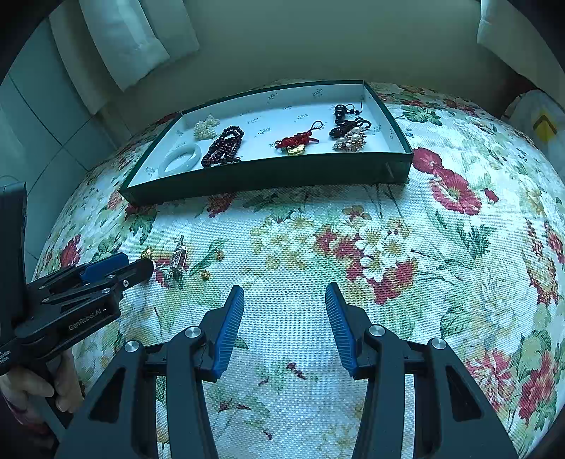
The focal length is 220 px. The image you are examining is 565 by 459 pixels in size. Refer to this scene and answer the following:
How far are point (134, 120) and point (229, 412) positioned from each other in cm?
86.7

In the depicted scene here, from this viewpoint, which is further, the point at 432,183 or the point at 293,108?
the point at 293,108

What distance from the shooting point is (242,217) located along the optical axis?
18.9cm

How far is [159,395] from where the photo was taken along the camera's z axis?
11.0 cm

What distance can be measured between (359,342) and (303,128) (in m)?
0.256

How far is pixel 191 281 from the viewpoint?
0.163m

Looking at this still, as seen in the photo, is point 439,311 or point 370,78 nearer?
point 439,311

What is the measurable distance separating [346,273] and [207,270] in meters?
0.106

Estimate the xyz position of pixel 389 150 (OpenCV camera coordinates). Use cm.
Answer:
(11.3, -9.3, 20.2)

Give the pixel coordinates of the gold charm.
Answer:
[146,252]

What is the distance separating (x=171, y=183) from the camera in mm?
199

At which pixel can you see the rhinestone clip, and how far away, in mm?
[177, 260], 170 mm

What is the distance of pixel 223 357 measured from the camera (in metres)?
0.069

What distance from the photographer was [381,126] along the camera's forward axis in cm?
21.9

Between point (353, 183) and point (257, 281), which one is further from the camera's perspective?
point (353, 183)

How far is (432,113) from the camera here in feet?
0.804

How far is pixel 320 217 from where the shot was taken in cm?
17.3

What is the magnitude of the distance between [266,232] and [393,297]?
10.9 cm

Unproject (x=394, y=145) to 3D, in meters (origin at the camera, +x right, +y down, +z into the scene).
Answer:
(0.112, -0.093, 0.187)
